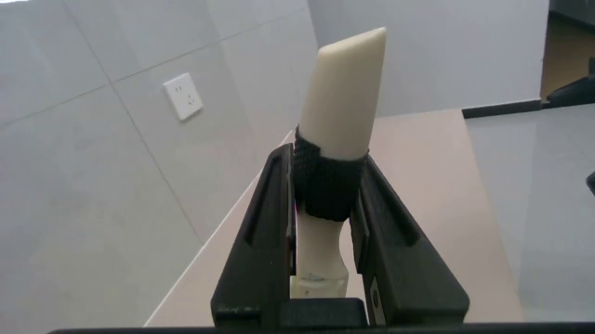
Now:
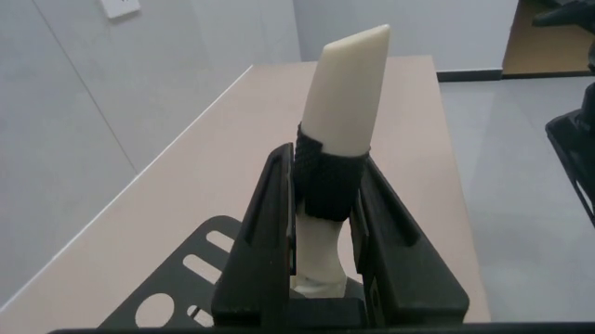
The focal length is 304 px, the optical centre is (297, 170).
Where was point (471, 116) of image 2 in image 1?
[513, 150]
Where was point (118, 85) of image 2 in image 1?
[187, 171]
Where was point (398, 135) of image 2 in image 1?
[437, 195]
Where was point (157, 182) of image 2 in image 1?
[219, 251]
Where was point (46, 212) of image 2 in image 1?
[137, 288]
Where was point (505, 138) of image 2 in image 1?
[554, 171]
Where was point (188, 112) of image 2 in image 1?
[241, 183]
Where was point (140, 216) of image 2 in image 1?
[209, 285]
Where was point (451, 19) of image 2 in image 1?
[477, 58]
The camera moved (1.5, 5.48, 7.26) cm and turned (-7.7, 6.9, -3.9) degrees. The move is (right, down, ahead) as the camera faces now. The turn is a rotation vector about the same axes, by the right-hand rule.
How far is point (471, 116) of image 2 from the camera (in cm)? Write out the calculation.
In image 1: (513, 150)
Lens distortion: small
Without the rotation = (513, 150) rotated by (7.7, -6.9, 3.9) degrees = (467, 124)
Shift in y = 124 - 116 = 8 px, too small to triangulate
Depth by eye ~ 229.5 cm
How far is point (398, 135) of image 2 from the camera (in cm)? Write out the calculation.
In image 1: (437, 195)
Lens distortion: small
Without the rotation = (437, 195) rotated by (7.7, -6.9, 3.9) degrees = (394, 162)
Shift in y = 162 - 135 = 27 px
Pixels from centre = 162 - 170 = -8 px
Depth = (focal length * move down - pixels from centre * move ahead) / shift = (304 * 5.48 - (-8) * 7.26) / 27 = (1665.92 - (-58.08)) / 27 = 1724 / 27 = 63.9 cm
